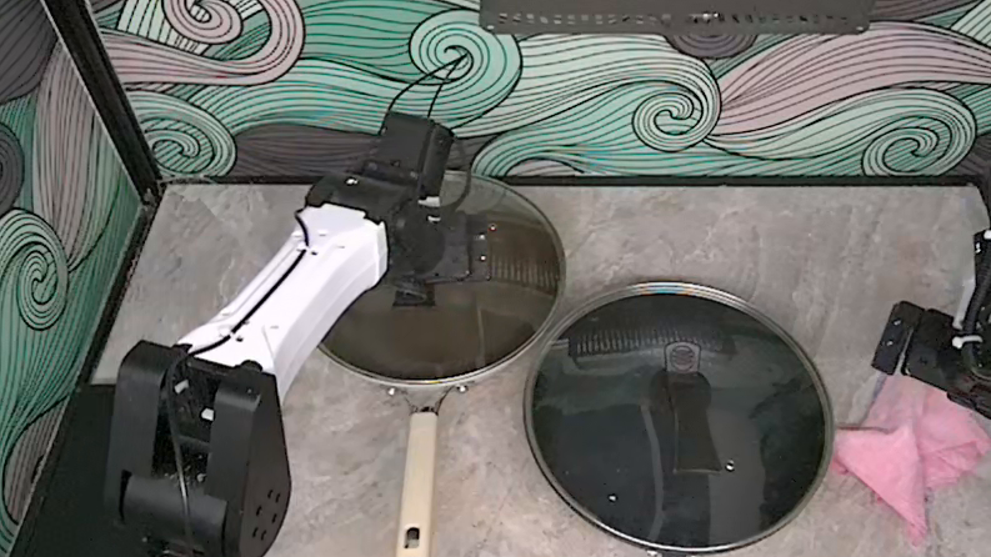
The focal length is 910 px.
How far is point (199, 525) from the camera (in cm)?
53.0
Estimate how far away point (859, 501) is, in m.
0.941
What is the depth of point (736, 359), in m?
1.109
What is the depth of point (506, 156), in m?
1.253
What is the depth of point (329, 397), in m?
1.023
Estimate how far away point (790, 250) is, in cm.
116.7
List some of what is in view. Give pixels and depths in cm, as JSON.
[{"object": "glass lid of black pan", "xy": [677, 420], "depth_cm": 106.2}, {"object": "black pan with black handle", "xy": [676, 423], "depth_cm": 106.2}]
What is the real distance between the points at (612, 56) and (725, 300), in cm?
34.2
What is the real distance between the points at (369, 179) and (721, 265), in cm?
54.2
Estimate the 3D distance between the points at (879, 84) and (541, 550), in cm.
72.1
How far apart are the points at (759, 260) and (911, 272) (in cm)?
19.0
